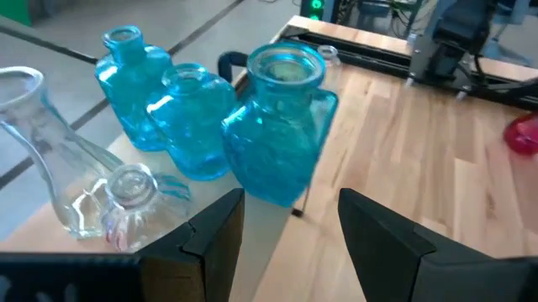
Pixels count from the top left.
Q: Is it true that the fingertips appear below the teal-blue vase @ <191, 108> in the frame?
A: Yes.
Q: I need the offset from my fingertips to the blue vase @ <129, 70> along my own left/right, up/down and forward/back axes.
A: Seen from the gripper's frame, the fingertips reach the blue vase @ <129, 70> by moving 0.124 m to the left, 0.044 m up and 0.132 m forward.
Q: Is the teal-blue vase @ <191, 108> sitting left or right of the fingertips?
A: Relative to my fingers, the teal-blue vase @ <191, 108> is on my left.
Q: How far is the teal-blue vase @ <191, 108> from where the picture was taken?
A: The teal-blue vase @ <191, 108> appears at a camera distance of 0.202 m.
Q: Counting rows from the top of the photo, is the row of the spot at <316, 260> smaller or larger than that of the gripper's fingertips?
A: The row number is larger for the spot at <316, 260>.
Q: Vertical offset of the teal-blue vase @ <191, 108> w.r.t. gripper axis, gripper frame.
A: The gripper-frame vertical offset from the gripper line to the teal-blue vase @ <191, 108> comes out to 0.018 m up.
